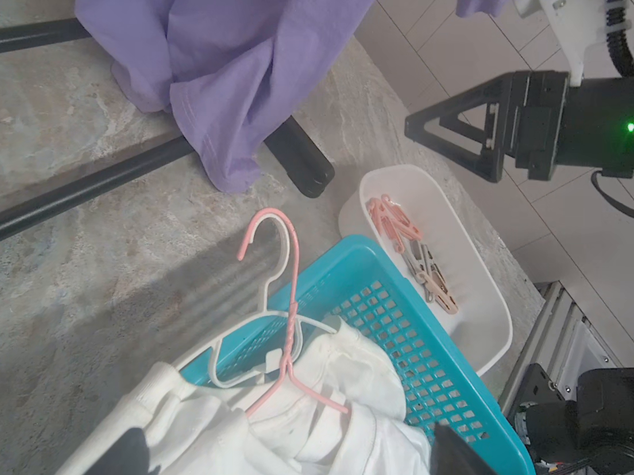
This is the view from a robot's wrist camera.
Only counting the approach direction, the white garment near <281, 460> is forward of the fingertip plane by 3.5 in.
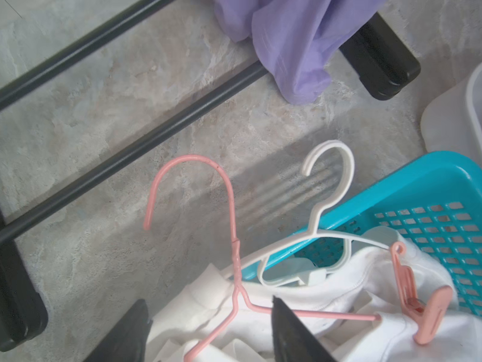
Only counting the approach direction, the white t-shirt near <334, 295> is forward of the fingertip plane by 2.1 in.
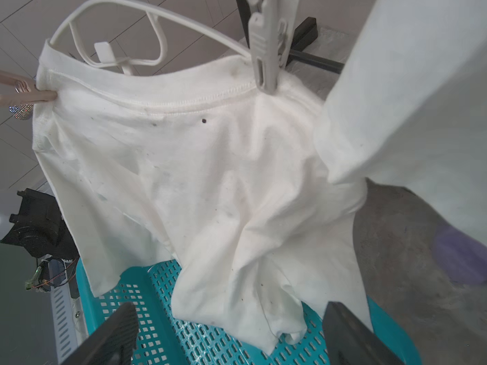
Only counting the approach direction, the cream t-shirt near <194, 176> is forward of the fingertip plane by 5.5 in.
